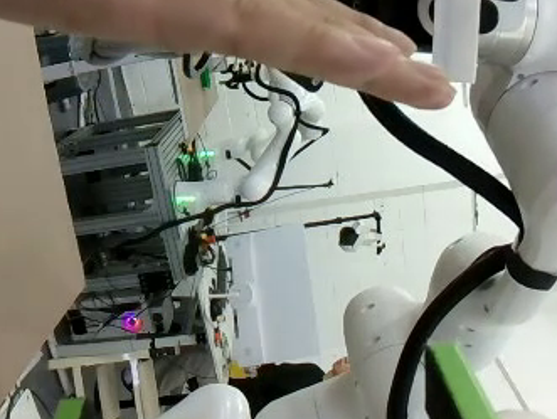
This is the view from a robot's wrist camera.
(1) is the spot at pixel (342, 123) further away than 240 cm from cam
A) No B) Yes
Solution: B)
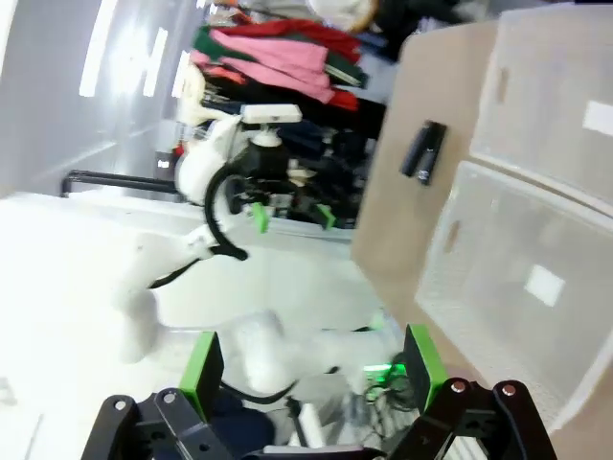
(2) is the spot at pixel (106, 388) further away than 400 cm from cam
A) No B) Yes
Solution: A)
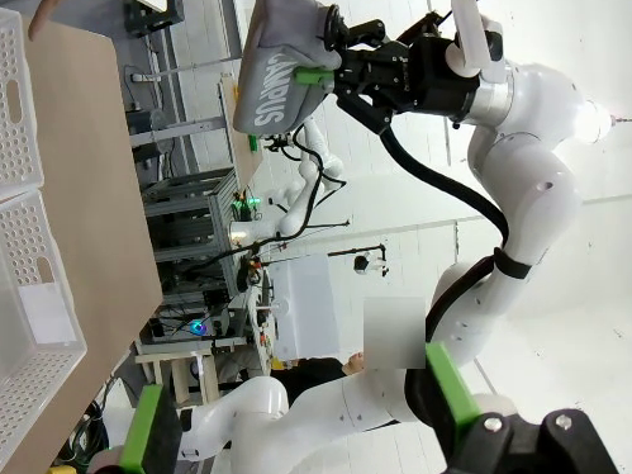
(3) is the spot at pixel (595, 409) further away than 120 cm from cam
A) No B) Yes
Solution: B)
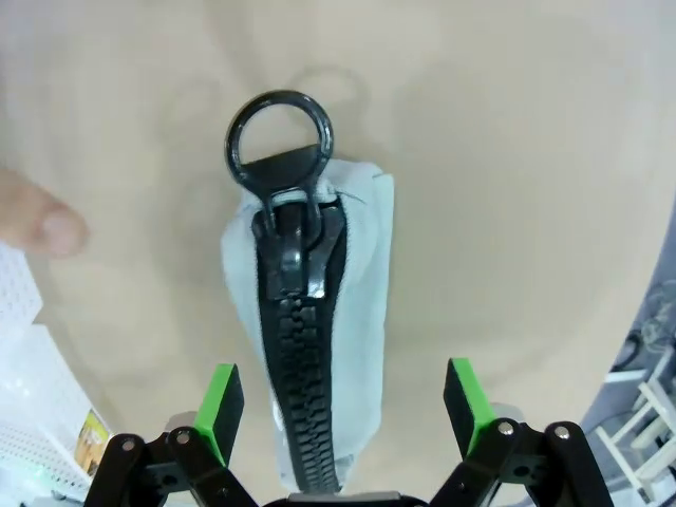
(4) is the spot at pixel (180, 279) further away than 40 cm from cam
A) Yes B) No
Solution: B)
